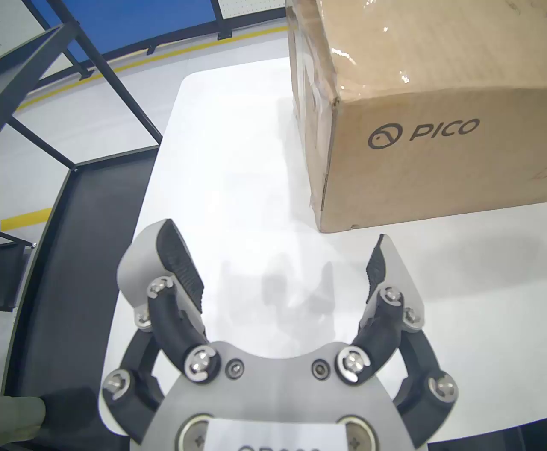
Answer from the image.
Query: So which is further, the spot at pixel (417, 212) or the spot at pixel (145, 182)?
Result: spot at pixel (145, 182)
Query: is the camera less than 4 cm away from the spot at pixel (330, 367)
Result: nope
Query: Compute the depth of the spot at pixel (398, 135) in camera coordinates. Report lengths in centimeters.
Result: 12
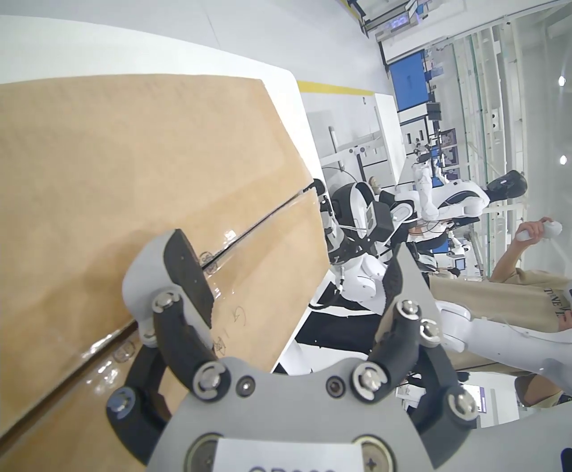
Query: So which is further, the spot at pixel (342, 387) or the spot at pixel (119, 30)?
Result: spot at pixel (119, 30)
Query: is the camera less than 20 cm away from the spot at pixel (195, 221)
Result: yep
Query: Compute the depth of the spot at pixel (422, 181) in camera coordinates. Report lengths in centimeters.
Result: 155
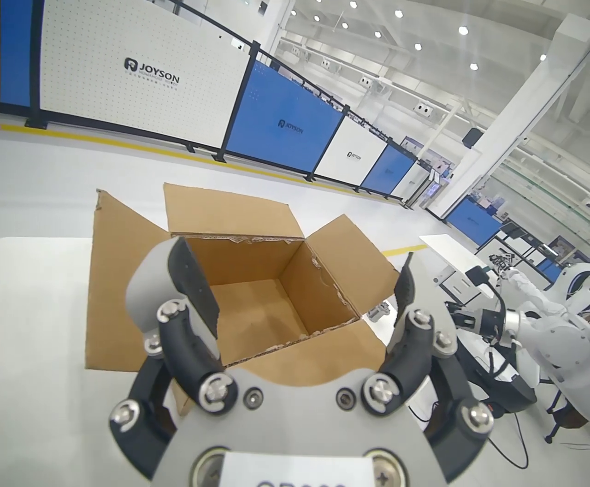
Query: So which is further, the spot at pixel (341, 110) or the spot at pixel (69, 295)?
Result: spot at pixel (341, 110)
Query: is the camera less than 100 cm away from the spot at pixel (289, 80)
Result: nope
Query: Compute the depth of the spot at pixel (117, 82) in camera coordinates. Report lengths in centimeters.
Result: 156
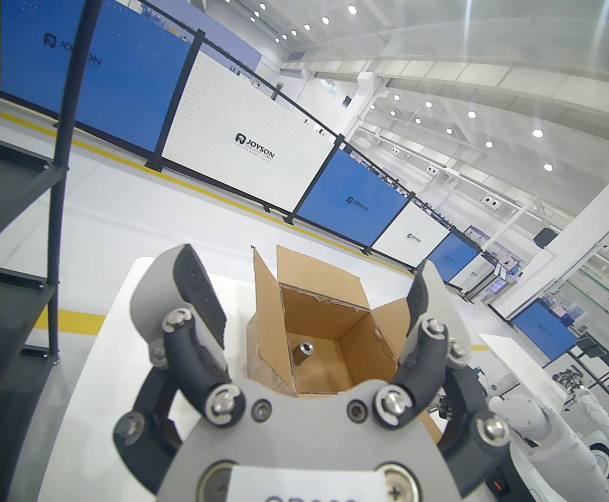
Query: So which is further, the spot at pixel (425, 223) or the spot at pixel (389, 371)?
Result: spot at pixel (425, 223)
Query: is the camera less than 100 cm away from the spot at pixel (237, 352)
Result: yep
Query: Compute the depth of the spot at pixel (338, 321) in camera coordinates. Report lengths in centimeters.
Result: 64
